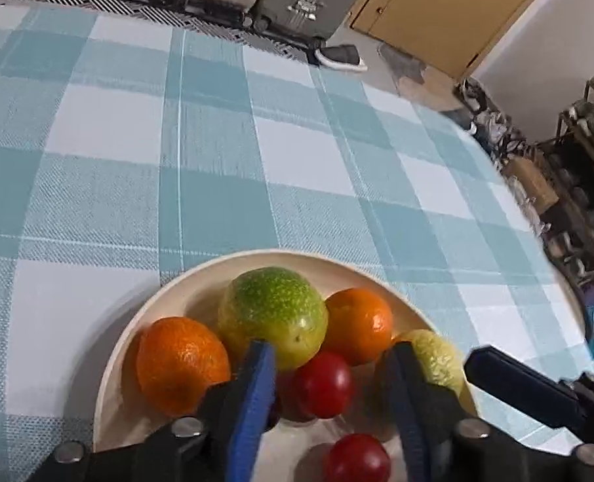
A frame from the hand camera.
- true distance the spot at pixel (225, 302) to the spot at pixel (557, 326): 39.1 cm.
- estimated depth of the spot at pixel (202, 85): 34.3 cm.
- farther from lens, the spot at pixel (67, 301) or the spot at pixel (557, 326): The spot at pixel (557, 326).
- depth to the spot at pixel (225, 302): 18.7 cm.
